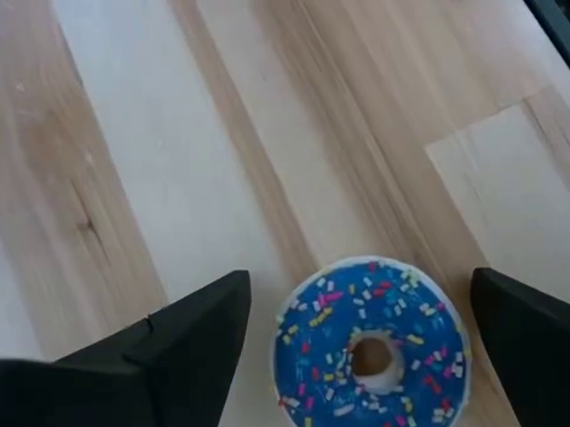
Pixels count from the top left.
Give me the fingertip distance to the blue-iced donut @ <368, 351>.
2.7 centimetres

